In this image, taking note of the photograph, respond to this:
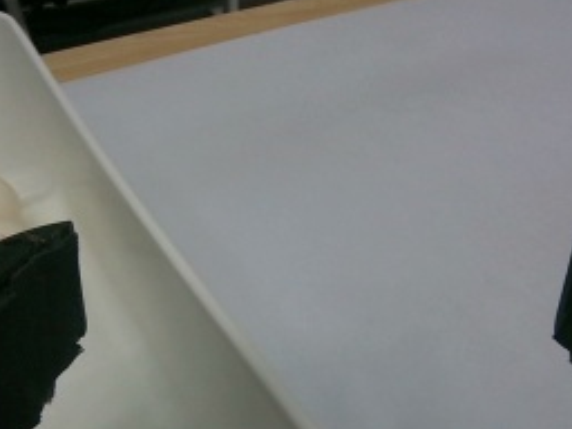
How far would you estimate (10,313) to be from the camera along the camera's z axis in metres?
0.066

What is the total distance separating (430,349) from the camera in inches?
8.42

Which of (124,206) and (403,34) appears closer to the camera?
(124,206)

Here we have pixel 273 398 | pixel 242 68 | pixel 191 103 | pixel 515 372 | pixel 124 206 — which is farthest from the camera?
pixel 242 68

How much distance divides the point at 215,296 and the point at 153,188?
0.086m

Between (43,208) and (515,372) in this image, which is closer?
(515,372)

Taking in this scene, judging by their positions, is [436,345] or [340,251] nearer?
[436,345]

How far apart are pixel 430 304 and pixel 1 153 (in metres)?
0.239

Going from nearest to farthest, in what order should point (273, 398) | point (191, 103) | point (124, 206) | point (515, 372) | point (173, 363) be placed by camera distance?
point (273, 398)
point (124, 206)
point (173, 363)
point (515, 372)
point (191, 103)

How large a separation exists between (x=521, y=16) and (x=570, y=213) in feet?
1.013

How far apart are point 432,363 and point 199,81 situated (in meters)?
0.266

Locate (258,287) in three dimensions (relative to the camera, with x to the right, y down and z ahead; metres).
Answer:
(-0.014, 0.035, 0.232)

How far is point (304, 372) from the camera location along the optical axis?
202 millimetres

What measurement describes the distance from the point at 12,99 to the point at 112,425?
0.171 metres

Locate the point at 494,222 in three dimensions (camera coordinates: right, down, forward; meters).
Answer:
(0.118, 0.005, 0.277)

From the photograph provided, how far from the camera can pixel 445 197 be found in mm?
291

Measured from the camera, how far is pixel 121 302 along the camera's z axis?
0.213 meters

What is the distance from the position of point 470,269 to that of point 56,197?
8.86 inches

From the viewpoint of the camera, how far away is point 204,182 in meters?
0.286

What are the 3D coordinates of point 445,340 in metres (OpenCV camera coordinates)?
(0.072, 0.057, 0.218)

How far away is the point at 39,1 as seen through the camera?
6.082 ft

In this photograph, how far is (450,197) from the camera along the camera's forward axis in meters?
0.291

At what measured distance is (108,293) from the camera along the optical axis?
0.219 m
